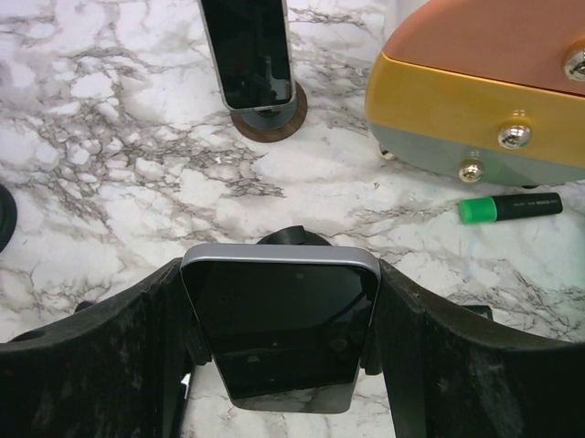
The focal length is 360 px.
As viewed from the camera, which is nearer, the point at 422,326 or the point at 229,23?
the point at 422,326

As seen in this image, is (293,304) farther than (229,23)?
No

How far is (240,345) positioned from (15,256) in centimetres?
38.6

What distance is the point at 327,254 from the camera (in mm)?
120

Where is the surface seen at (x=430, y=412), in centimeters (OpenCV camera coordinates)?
(3.1, 4.4, 8.1)

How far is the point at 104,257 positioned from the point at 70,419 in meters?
0.37

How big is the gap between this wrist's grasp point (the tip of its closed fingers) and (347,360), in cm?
5.7

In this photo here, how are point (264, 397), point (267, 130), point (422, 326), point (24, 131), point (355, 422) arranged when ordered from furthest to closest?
point (24, 131) > point (267, 130) > point (355, 422) > point (264, 397) > point (422, 326)

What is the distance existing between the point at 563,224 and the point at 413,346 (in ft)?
1.28

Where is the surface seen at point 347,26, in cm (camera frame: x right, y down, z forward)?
(6.8, -25.3, 46.1)

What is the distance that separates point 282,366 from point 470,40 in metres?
0.21

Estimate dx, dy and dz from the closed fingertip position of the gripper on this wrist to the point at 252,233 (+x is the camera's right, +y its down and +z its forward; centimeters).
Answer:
(-4.1, -0.7, 24.9)

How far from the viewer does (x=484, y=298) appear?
1.204 feet

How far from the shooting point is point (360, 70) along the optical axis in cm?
44.3

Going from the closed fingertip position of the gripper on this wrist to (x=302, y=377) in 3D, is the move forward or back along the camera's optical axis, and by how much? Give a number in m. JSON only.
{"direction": "forward", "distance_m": 0.029}

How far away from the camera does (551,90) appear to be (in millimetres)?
231

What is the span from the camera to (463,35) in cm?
21.0

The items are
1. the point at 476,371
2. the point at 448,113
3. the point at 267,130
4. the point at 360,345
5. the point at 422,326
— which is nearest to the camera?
the point at 476,371

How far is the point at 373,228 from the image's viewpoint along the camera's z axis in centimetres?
39.2

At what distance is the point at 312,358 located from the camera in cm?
16.5

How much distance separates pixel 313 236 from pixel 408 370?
0.947ft

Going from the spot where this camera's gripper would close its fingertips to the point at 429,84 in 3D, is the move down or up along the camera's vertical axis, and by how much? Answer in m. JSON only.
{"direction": "up", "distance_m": 0.117}

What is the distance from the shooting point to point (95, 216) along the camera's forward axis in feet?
1.35

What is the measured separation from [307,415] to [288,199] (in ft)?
0.73

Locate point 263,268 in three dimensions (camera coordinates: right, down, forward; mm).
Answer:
(-11, 16, 120)

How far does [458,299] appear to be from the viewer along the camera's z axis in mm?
368

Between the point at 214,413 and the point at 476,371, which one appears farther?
the point at 214,413
